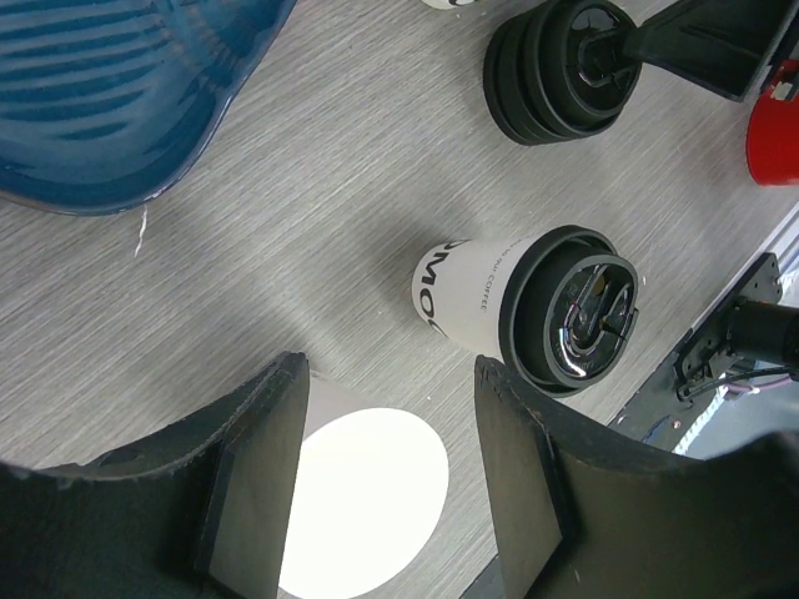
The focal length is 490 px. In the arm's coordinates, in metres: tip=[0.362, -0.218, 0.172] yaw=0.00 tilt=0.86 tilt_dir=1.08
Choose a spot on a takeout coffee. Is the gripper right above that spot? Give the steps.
Takeout coffee: at (542, 305)
Going straight down, the gripper lands at: (261, 299)
Offset right in the image ≈ 0.098 m
Offset up in the image ≈ 0.007 m
Image right, in the arm's axes = (cos(yaw), sin(yaw)) = (cos(0.00), sin(0.00)) = (1.000, 0.000)
Image up, in the arm's axes = (-sin(yaw), cos(yaw)) = (0.000, 1.000)
Move = offset right × image right + offset up × image up = 0.098 × (1.000, 0.000) + 0.007 × (0.000, 1.000) = (0.098, 0.007) m
Target = tip + move = (0.362, -0.218) + (0.098, 0.007) = (0.460, -0.211) m
Length of the move = √(0.098² + 0.007²) = 0.098 m
Lined up (within 0.02 m)? 0.098 ≥ 0.02, so no
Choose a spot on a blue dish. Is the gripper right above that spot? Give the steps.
Blue dish: at (117, 87)
Going straight down, the gripper lands at: (261, 299)
Offset right in the image ≈ -0.067 m
Offset up in the image ≈ 0.105 m
Image right, in the arm's axes = (cos(yaw), sin(yaw)) = (cos(0.00), sin(0.00)) = (1.000, 0.000)
Image up, in the arm's axes = (-sin(yaw), cos(yaw)) = (0.000, 1.000)
Move = offset right × image right + offset up × image up = -0.067 × (1.000, 0.000) + 0.105 × (0.000, 1.000) = (-0.067, 0.105) m
Target = tip + move = (0.362, -0.218) + (-0.067, 0.105) = (0.295, -0.113) m
Length of the move = √((-0.067)² + 0.105²) = 0.125 m
Lined up (within 0.02 m)? 0.125 ≥ 0.02, so no
